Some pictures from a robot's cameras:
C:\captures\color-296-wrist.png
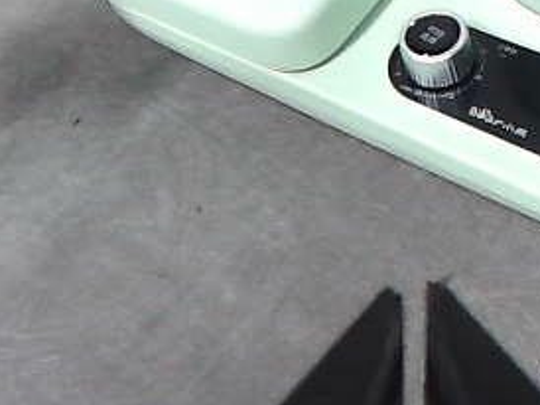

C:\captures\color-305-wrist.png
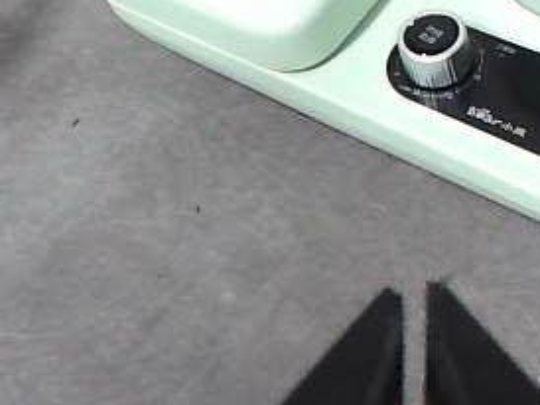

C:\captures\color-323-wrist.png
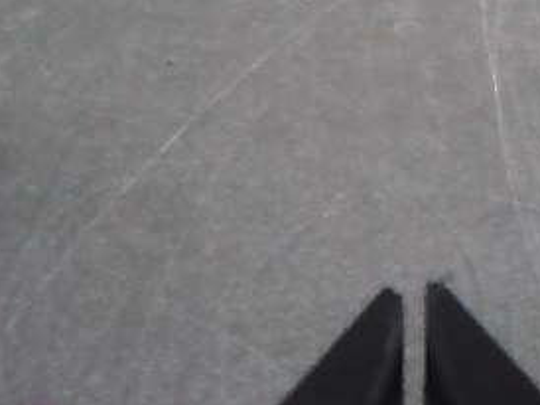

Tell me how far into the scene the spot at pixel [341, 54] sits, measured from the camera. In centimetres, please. 40.1 centimeters.
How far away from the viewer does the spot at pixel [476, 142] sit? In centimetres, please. 35.0 centimeters.
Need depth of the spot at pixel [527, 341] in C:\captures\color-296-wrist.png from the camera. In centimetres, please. 39.0 centimeters.
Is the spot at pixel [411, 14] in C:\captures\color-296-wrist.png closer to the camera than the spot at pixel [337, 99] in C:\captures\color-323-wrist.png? No.
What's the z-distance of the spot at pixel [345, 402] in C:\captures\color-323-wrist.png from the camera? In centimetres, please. 9.2 centimeters.
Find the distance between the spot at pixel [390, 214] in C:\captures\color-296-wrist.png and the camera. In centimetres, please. 44.5 centimeters.
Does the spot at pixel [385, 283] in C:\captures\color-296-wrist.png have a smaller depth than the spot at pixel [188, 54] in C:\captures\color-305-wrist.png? Yes.
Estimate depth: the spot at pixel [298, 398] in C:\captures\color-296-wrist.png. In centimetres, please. 9.4 centimeters.
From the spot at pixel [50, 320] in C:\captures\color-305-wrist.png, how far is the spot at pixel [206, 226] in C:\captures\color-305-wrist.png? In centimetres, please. 8.8 centimeters.
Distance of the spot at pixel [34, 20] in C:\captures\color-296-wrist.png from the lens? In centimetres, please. 60.8 centimeters.
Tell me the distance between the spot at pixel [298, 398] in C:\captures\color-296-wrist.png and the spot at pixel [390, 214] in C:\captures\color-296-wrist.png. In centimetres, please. 35.5 centimeters.
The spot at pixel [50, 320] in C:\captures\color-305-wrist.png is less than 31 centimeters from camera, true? No.
